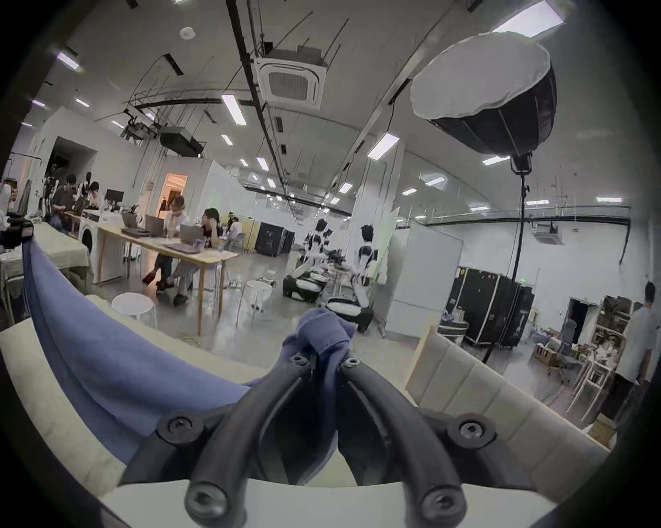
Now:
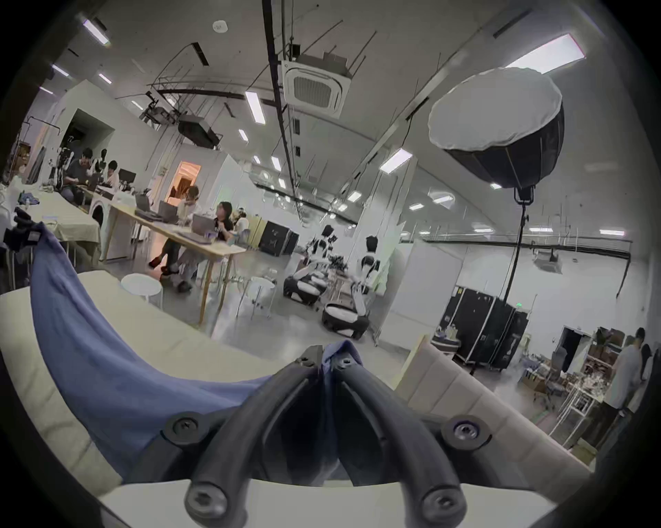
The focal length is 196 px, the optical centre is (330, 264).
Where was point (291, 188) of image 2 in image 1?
[281, 187]
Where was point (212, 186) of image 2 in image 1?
[201, 194]
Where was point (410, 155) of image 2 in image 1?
[397, 138]
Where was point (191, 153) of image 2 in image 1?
[176, 164]
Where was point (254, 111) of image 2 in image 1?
[233, 113]
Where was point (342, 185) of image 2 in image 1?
[332, 178]
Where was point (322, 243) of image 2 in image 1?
[317, 238]
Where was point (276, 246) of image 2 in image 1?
[273, 247]
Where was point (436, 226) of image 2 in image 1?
[431, 209]
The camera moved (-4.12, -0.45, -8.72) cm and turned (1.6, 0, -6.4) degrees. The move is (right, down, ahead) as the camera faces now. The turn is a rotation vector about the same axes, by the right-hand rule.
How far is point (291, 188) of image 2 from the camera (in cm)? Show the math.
Same point in image 1: (281, 187)
Lens distortion: small
Without the rotation = (281, 187) rotated by (-1.6, 0, 6.4) degrees = (290, 188)
Parallax in x = 290 - 291 = -1 px, too small to triangulate
Estimated depth: about 817.8 cm
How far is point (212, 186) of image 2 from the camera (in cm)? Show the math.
Same point in image 1: (201, 194)
Lens distortion: too large to triangulate
Estimated depth: about 555.8 cm
